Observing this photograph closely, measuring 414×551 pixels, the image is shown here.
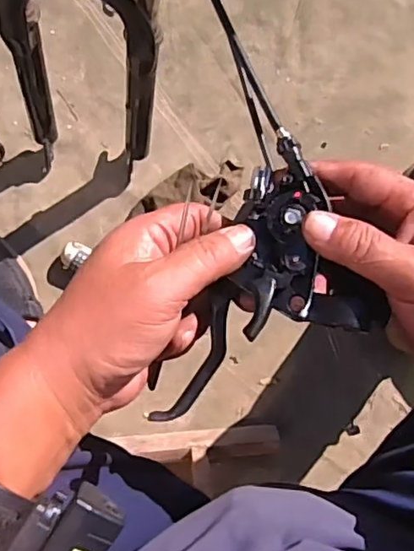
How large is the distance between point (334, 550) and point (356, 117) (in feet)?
2.203

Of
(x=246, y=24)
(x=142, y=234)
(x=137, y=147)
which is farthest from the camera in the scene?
(x=246, y=24)

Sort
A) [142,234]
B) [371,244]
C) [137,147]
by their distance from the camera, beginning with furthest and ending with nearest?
1. [137,147]
2. [142,234]
3. [371,244]

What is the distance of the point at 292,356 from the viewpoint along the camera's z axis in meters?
0.816

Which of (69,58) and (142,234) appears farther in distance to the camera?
(69,58)

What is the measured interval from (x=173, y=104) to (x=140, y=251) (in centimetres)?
54.2

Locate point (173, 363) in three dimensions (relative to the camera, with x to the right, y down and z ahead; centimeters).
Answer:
(-4.4, 11.7, 78.9)

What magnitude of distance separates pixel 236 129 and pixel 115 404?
0.571 metres

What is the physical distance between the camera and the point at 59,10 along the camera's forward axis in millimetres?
789

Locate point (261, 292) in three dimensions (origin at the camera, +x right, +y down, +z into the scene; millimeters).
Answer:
(27, 8, 294)

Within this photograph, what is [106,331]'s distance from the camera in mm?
275

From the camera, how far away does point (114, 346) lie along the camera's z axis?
0.277 metres

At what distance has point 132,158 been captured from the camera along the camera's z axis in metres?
0.744

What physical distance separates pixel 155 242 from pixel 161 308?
0.047 m

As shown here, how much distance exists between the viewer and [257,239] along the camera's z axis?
0.307 m

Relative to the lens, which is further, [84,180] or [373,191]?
[84,180]

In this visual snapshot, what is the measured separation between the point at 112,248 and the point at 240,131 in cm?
55.0

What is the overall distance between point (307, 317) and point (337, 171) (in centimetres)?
8.0

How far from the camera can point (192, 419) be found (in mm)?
781

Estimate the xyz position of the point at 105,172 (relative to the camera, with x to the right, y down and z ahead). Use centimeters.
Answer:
(-13.6, -13.9, 78.5)

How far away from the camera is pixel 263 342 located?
802 mm

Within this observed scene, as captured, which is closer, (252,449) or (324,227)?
(324,227)

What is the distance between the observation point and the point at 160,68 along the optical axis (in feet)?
2.617
